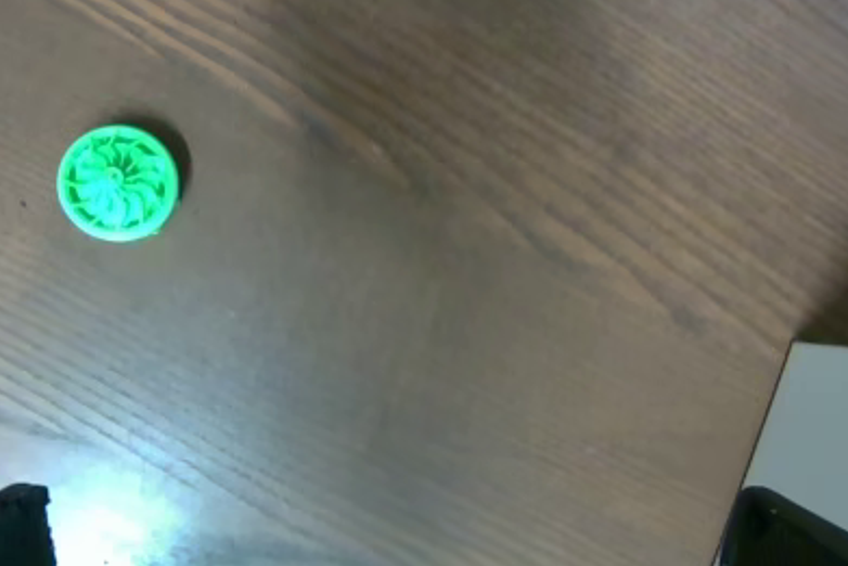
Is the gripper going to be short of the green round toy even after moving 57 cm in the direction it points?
No

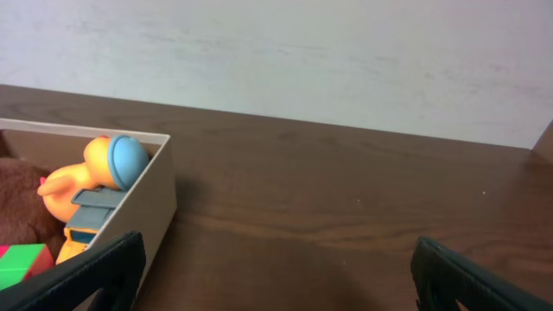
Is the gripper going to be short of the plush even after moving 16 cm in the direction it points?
No

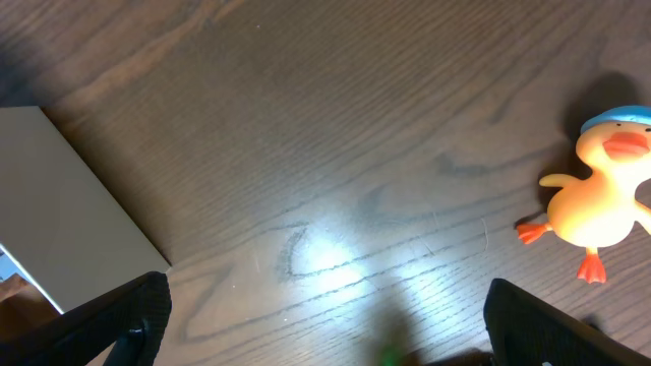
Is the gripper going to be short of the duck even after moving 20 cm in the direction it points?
No

